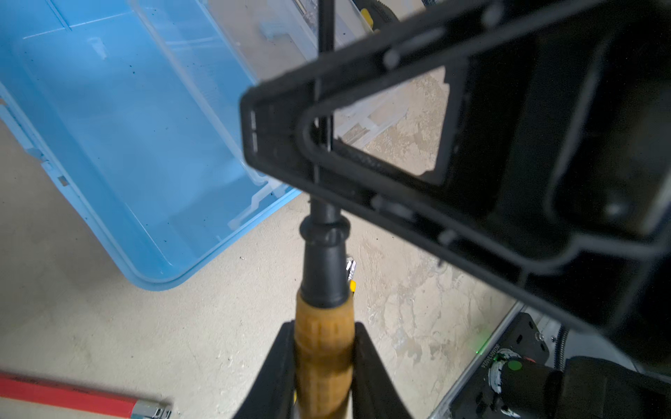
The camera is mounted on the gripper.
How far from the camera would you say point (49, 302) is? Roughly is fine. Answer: 19 centimetres
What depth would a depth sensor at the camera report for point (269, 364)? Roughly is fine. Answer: 7 centimetres
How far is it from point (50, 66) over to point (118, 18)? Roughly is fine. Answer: 8 centimetres
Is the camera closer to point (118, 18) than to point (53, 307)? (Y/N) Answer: N
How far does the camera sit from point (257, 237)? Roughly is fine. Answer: 25 centimetres
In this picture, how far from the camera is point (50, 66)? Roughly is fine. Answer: 22 centimetres
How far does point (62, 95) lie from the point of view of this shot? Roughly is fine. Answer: 22 centimetres
